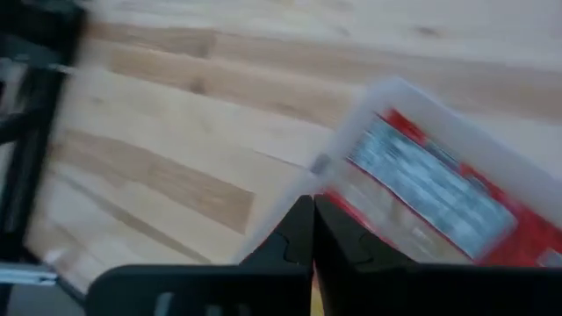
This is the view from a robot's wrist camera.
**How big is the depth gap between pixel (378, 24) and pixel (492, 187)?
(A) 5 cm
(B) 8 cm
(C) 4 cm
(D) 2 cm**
A

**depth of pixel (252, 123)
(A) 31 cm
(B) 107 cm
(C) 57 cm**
A

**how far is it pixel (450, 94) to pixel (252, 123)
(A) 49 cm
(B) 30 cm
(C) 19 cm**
C

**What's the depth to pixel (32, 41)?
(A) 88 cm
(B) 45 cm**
B

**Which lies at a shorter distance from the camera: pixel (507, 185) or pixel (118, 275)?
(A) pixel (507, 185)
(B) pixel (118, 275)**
B

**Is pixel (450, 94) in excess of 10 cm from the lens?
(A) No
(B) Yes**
B

